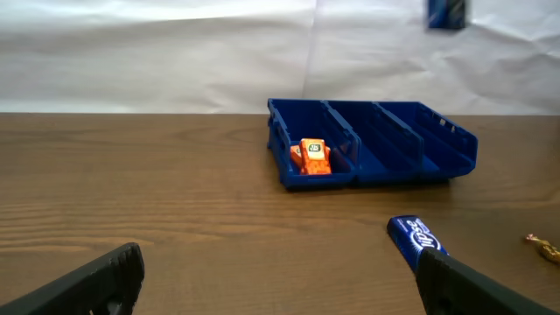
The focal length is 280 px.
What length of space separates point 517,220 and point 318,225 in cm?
28.9

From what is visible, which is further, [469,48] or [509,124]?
[509,124]

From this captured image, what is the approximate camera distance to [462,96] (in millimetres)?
708

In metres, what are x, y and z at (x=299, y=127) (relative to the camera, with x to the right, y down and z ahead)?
(0.046, -0.056, 0.516)

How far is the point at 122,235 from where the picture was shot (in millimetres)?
312

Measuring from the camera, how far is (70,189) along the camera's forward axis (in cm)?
36.8

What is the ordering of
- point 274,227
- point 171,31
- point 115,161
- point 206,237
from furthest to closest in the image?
point 171,31 → point 115,161 → point 274,227 → point 206,237

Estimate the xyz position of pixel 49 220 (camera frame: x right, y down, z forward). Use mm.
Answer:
(-257, 71, 321)

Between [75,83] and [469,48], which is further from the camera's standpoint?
[469,48]

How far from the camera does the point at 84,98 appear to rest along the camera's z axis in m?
0.55

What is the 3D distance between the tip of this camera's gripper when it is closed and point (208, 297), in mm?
198

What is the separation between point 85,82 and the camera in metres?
0.54

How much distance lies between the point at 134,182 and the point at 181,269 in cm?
16.9

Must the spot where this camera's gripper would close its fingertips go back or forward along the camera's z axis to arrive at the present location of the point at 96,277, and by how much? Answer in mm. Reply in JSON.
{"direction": "back", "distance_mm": 20}

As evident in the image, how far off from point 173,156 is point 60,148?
0.580 ft

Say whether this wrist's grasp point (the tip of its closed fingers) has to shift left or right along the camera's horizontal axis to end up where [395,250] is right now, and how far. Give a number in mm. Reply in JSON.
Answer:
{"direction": "right", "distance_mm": 140}

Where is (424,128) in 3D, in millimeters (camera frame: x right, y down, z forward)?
(275, -55, 515)

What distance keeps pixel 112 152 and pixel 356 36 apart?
0.51 m

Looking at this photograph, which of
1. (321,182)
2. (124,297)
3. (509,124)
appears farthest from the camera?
(509,124)

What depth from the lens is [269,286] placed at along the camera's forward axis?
275 millimetres

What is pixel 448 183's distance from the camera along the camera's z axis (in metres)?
0.46

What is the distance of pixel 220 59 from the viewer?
553 mm

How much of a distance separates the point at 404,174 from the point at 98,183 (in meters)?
0.43

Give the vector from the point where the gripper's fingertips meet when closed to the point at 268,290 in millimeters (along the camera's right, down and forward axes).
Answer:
(-6, 91, 176)

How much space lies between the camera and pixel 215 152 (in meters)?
0.48

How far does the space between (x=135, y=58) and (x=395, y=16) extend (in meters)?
0.52

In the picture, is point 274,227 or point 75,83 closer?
point 274,227
